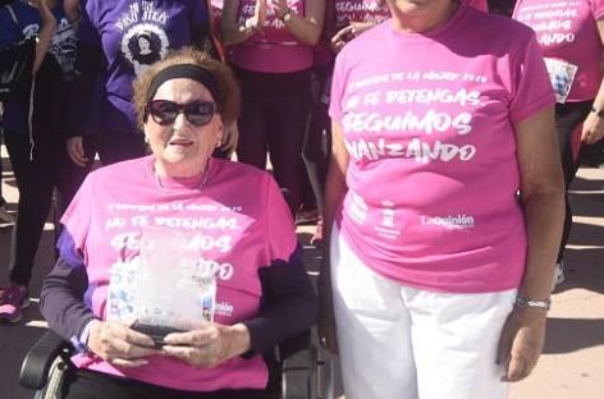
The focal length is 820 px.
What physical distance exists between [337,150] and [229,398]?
29.0 inches

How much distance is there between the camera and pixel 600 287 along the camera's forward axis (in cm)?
480

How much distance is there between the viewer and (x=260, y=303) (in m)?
2.26

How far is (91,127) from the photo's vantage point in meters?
3.99

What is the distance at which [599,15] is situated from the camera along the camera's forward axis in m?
4.27

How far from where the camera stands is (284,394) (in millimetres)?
1986

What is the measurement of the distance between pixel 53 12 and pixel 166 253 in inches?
112

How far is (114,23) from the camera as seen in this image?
3.80 meters

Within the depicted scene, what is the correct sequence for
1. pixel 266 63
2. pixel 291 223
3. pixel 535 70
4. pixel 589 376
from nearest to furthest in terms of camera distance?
pixel 535 70, pixel 291 223, pixel 589 376, pixel 266 63

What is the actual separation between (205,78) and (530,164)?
3.11 ft

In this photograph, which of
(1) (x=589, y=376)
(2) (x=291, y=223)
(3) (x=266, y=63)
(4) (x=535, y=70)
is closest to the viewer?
(4) (x=535, y=70)

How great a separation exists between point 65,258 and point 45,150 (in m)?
2.04

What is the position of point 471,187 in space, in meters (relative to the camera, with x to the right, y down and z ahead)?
(0.39, -0.03, 1.96)

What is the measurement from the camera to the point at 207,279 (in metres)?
2.08

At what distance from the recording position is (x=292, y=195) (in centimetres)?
521

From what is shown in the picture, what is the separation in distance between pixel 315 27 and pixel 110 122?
1.42 m

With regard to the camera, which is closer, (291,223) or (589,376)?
(291,223)

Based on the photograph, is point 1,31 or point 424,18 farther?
point 1,31

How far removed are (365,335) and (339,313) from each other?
11 centimetres

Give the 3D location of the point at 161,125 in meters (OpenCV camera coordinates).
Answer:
(-0.39, -0.20, 2.30)

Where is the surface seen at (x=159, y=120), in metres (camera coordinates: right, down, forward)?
(-0.40, -0.22, 2.30)

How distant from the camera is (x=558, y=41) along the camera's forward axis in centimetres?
434

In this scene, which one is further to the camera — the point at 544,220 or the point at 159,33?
the point at 159,33
